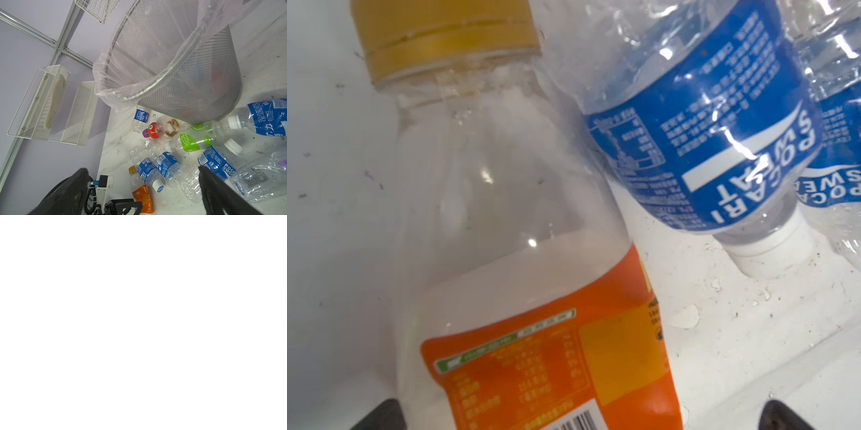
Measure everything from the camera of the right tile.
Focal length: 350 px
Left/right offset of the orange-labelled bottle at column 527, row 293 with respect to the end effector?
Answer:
left by 0.014 m
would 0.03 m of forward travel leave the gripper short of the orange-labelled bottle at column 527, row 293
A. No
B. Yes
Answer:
A
